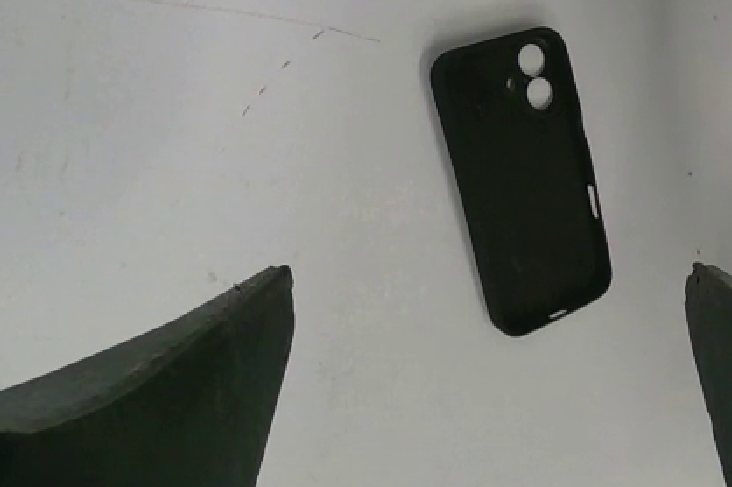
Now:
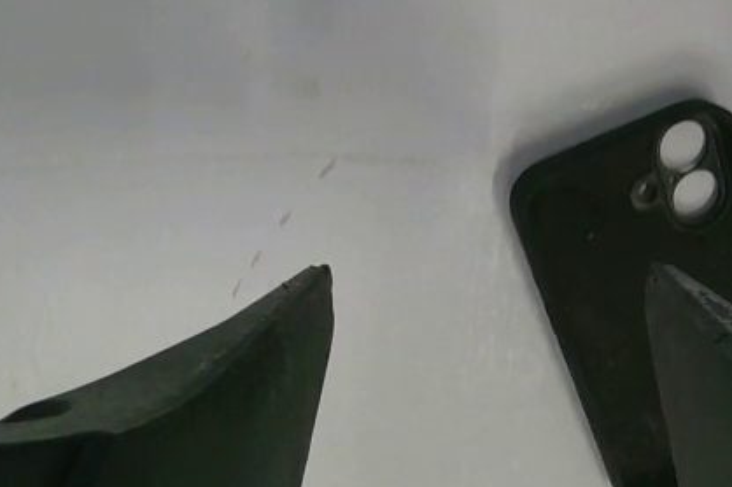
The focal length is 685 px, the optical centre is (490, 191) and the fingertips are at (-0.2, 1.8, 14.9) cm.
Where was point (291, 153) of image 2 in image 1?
[297, 19]
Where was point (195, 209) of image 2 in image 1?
[228, 46]
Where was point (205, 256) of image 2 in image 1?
[229, 82]
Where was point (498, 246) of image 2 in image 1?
[420, 109]
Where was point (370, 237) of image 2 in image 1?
[340, 88]
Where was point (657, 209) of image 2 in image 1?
[518, 98]
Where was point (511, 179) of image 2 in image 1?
[430, 62]
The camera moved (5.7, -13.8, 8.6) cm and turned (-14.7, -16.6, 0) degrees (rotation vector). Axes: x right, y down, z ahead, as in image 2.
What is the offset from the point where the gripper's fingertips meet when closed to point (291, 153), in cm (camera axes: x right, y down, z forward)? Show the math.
Same point in image 1: (297, 19)
Lens distortion: small
Corrected for the turn = (297, 19) rotated by (14.7, 16.6, 0) degrees = (492, -175)
Parallax in y = -175 - 153 = -328 px
Pixels from centre = -175 - 191 = -366 px
Depth = (focal length * move down - pixels from centre * move ahead) / parallax = (685 * (-13.8) - (-366) * 8.6) / (-328) = (-9453 - (-3147.6)) / (-328) = -6305.4 / (-328) = 19.2 cm
Right of the camera = (x - centre x) * depth / focal length = (291 - 490) * 19.2 / 685 = -5.6 cm
Down from the camera = (y - centre y) * depth / focal length = (153 - 191) * 19.2 / 685 = -1.1 cm
From the fingertips = (right, down, depth) - fingertips = (-5.6, -1.1, 19.2) - (-0.2, 1.8, 14.9) = (-5.4, -2.9, 4.3) cm
Between the fingers? no
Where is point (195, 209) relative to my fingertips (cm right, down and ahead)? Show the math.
Same point in image 1: (228, 46)
Lens distortion: small
Corrected for the turn = (228, 46) rotated by (14.7, 16.6, 0) degrees = (426, -136)
Parallax in y = -136 - 209 = -345 px
Pixels from centre = -136 - 191 = -327 px
Depth = (focal length * move down - pixels from centre * move ahead) / parallax = (685 * (-13.8) - (-327) * 8.6) / (-345) = (-9453 - (-2812.2)) / (-345) = -6640.8 / (-345) = 19.2 cm
Right of the camera = (x - centre x) * depth / focal length = (195 - 490) * 19.2 / 685 = -8.3 cm
Down from the camera = (y - centre y) * depth / focal length = (209 - 191) * 19.2 / 685 = 0.5 cm
From the fingertips = (right, down, depth) - fingertips = (-8.3, 0.5, 19.2) - (-0.2, 1.8, 14.9) = (-8.1, -1.3, 4.3) cm
Between the fingers? no
